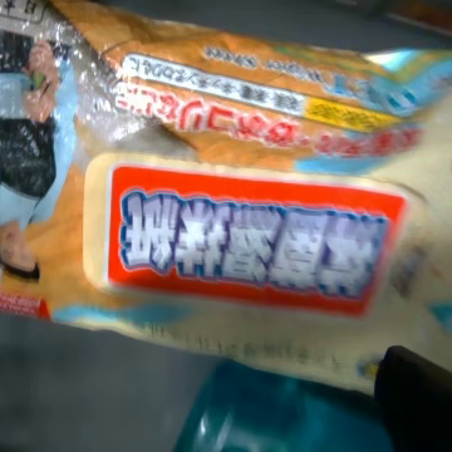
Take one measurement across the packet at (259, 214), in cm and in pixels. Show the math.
Actual size ≈ 10.2 cm
Edge pixels: (244, 362), (277, 43)
Size in pixels = √((277 − 244)² + (362 − 43)²) = 321 px
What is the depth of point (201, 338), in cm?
14.1
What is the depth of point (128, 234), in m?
0.12
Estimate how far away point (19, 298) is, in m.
0.15
